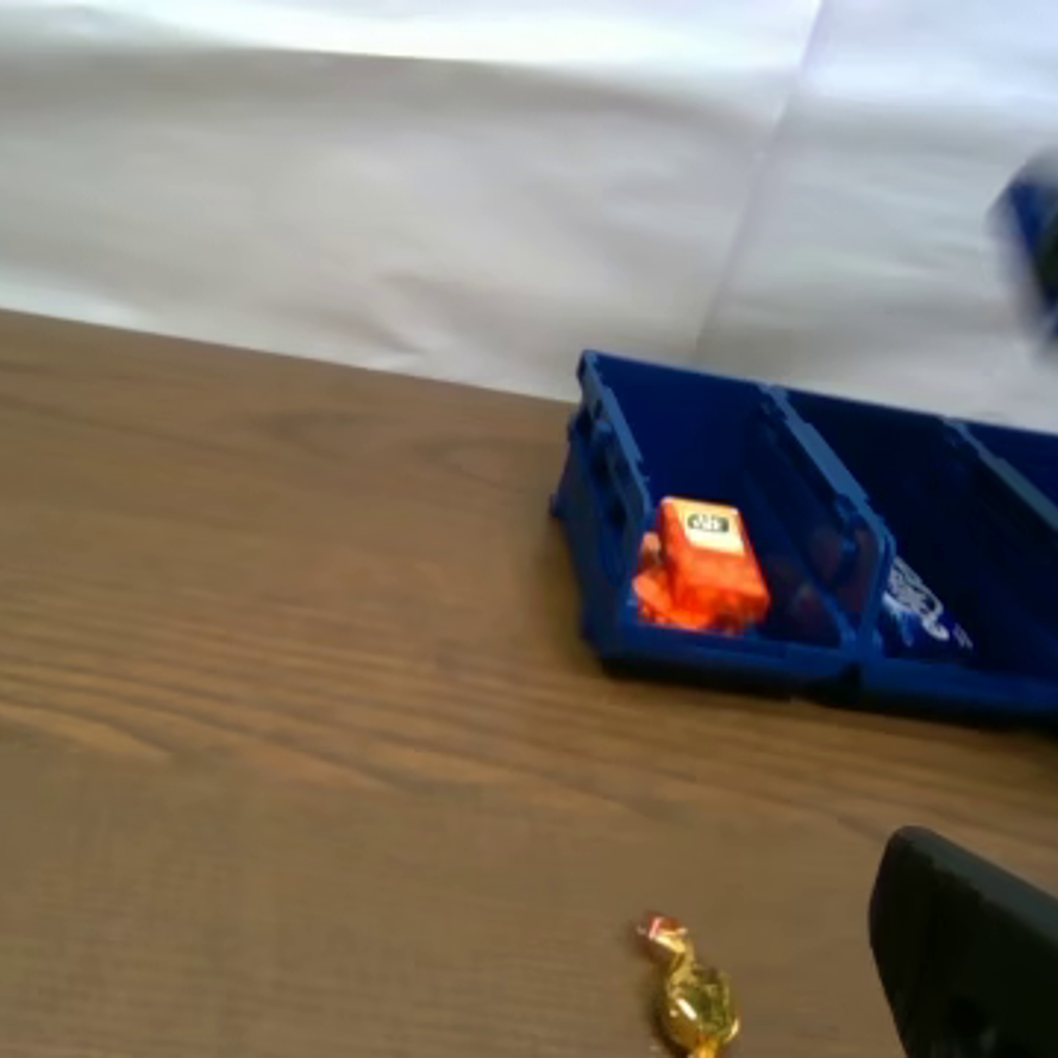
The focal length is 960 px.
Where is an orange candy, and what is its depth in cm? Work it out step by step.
Location: (697, 583)
Endpoints: (640, 557), (762, 576)
Span in the image = √((762 − 640)² + (576 − 557)²) = 123 px
Real span ≈ 5.0 cm
Distance from the camera = focal length × real span / span in the image = 960 × 5.0 / 123 = 39.0 cm
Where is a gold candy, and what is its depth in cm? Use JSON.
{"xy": [697, 1015], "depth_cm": 25.9}
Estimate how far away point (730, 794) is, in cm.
35.0
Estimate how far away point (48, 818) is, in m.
0.291
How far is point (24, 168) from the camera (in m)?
0.564
